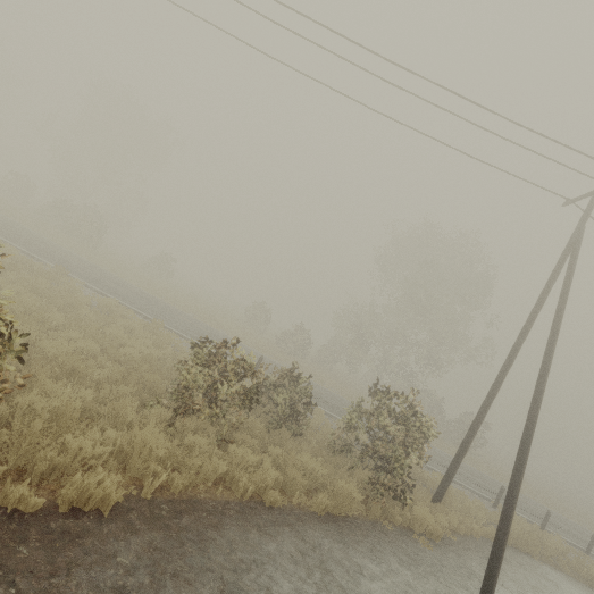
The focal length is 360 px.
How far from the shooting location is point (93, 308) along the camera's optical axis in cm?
1302

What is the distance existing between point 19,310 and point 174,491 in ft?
20.1

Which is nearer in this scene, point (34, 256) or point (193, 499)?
point (193, 499)

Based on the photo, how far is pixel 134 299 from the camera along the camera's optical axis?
18634mm

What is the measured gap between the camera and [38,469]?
4.84 meters

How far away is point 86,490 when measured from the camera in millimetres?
4905

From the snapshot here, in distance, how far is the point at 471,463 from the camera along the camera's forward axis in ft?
89.0

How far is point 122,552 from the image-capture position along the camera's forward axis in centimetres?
458

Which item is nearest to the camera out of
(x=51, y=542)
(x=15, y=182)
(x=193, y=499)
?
(x=51, y=542)

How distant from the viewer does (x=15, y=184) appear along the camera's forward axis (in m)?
35.0

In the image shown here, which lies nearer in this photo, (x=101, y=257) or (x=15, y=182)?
(x=101, y=257)

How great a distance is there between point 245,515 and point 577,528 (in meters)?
25.5

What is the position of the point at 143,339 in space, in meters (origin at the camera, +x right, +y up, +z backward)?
(-4.80, -1.34, -11.85)

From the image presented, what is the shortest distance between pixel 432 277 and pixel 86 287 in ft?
90.1

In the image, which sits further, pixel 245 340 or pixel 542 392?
pixel 245 340

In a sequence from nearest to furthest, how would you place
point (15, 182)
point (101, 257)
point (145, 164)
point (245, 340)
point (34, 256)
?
point (34, 256) < point (245, 340) < point (101, 257) < point (15, 182) < point (145, 164)

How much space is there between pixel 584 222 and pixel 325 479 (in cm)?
1172

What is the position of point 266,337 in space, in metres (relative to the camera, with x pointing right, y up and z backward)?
(-2.76, -3.88, -34.56)

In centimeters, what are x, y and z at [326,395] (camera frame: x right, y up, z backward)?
(173, -558, -2042)

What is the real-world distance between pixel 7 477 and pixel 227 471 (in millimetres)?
3620

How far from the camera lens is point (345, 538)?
752 cm
